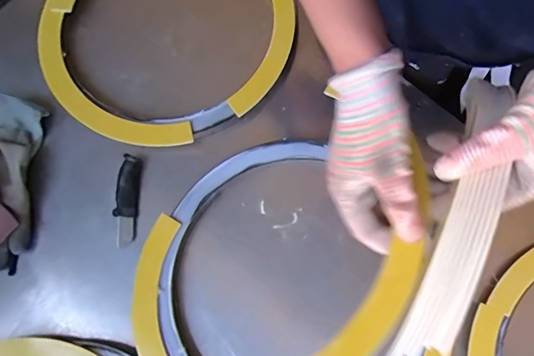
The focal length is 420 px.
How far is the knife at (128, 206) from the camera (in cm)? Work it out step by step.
Opposite edges: (131, 154), (122, 247)
Actual size across the view ≈ 11.4 cm
Size in the image = √((131 - 122)² + (247 - 154)²) = 93 px
Distance from the camera = focal length × actual size / size in the image = 420 × 11.4 / 93 = 51.5 cm
